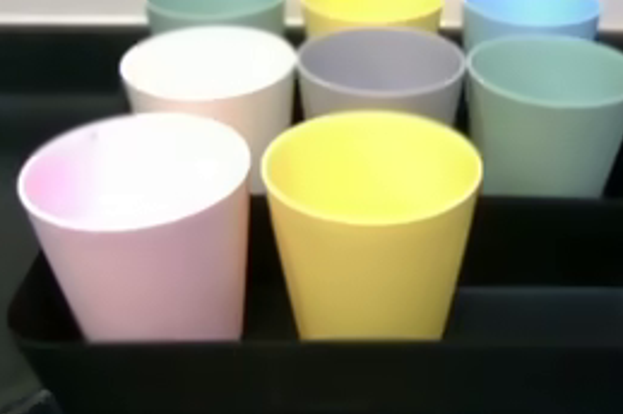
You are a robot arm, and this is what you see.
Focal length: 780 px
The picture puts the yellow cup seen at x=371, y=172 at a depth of twenty-nine centimetres.
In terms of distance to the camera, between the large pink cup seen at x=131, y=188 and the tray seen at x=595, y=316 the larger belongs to the tray.
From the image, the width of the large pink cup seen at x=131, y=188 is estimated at seven centimetres.
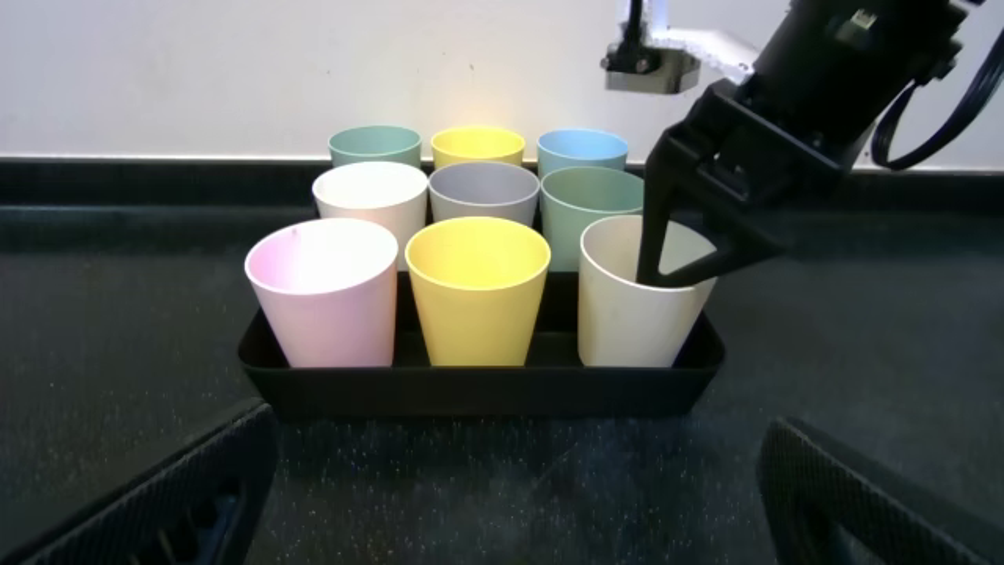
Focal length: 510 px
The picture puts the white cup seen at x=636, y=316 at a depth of twenty-five centimetres.
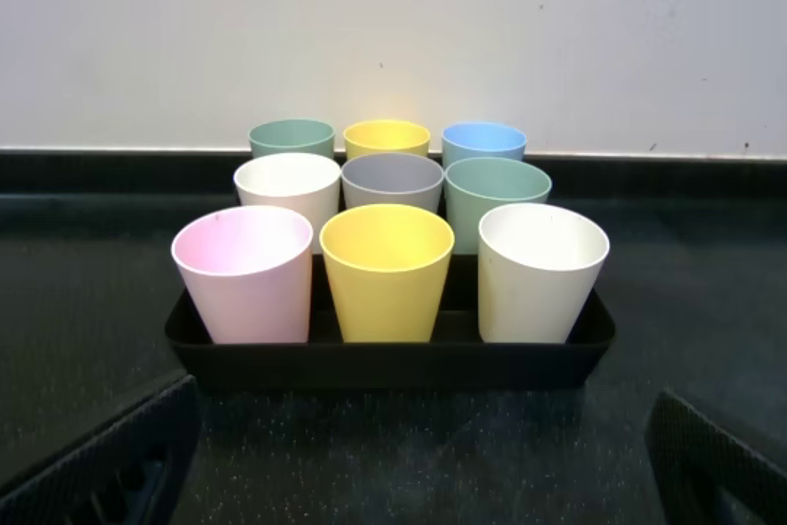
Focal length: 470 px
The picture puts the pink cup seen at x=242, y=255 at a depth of twenty-eight centimetres.
